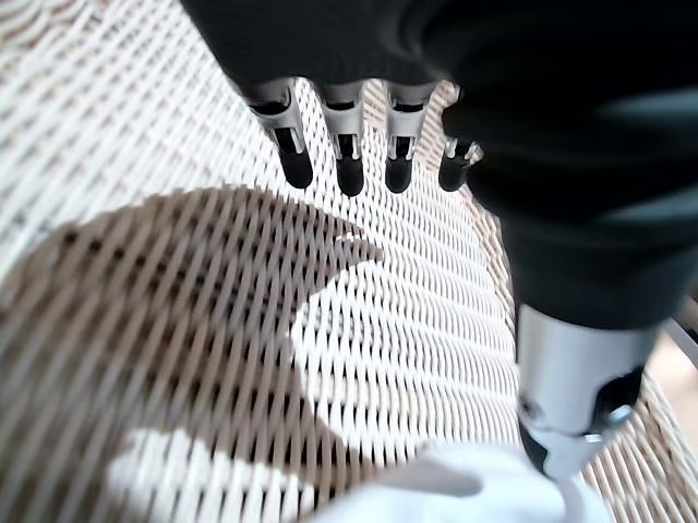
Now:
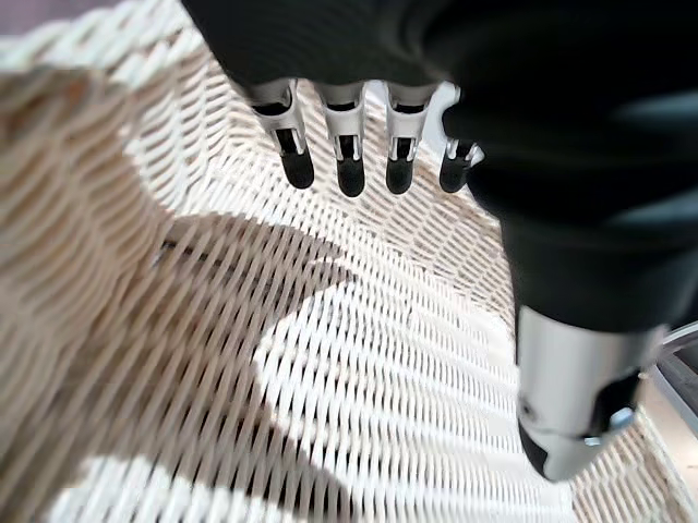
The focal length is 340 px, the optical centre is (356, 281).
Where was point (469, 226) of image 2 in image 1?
hidden
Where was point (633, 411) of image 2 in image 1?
on the gripper
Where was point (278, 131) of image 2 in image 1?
on the gripper
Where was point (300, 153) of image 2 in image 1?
on the gripper
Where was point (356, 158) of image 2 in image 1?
on the gripper
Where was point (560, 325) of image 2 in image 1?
on the gripper
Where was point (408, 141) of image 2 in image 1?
on the gripper
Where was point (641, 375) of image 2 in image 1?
on the gripper
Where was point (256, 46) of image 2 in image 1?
on the gripper
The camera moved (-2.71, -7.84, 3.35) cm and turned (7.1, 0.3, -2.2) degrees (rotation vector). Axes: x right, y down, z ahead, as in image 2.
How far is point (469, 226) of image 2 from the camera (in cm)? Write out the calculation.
Same point in image 1: hidden, so can't triangulate
Estimated depth ≈ 25.2 cm
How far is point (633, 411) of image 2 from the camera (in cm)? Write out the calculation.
Same point in image 1: it moves with the camera, so can't triangulate
Estimated depth ≈ 6.7 cm
